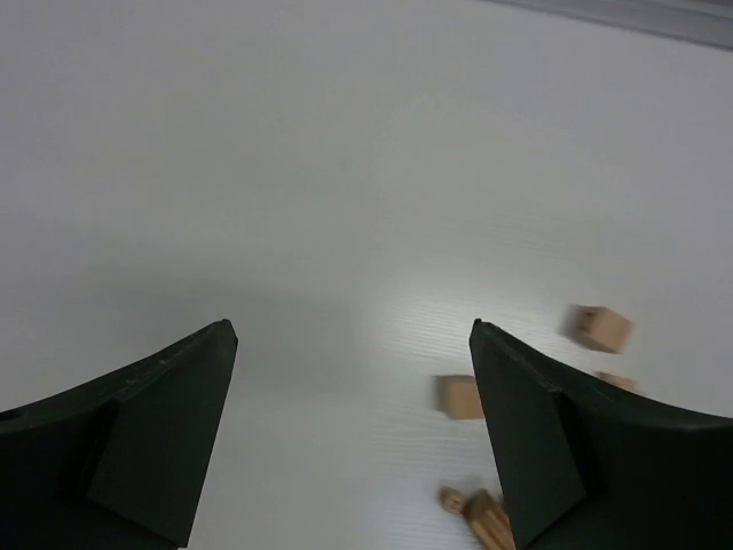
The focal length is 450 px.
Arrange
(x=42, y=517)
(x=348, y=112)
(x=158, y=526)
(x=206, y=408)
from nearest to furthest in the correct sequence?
(x=42, y=517) < (x=158, y=526) < (x=206, y=408) < (x=348, y=112)

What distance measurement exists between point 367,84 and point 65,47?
266mm

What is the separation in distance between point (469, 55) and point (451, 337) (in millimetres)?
259

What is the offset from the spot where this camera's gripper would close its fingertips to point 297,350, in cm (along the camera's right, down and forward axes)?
(-5.6, 4.5, 23.2)

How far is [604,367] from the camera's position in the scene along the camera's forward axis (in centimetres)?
39.8

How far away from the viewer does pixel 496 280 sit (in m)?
0.398

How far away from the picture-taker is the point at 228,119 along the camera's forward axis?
39.4 cm

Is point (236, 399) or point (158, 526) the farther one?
point (236, 399)

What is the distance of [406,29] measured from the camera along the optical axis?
41.0cm

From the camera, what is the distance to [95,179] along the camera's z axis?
38.2 cm

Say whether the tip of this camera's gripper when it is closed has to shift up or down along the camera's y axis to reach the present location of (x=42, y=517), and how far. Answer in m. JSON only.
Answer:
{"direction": "down", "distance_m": 0.017}

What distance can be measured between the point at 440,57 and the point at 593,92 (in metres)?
0.148

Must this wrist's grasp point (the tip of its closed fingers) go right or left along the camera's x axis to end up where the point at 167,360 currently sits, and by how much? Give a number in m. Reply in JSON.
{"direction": "left", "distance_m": 0.042}

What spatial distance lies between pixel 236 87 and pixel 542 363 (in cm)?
38.3

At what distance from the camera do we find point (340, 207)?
394mm

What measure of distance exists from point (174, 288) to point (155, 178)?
0.097m

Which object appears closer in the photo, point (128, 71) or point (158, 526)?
point (158, 526)

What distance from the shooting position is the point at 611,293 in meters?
0.404

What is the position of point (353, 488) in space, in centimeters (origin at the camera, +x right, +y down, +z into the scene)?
(-1.5, 17.8, 37.4)

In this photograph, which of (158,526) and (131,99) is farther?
(131,99)

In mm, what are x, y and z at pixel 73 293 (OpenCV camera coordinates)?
(-249, 15, 373)

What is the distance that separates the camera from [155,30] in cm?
39.6

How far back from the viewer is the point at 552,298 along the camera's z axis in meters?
0.400

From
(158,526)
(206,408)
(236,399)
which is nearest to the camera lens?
(158,526)

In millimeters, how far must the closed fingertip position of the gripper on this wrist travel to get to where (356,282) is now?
241

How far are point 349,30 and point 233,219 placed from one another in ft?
0.665

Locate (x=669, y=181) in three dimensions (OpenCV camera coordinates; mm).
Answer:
(280, -88, 417)
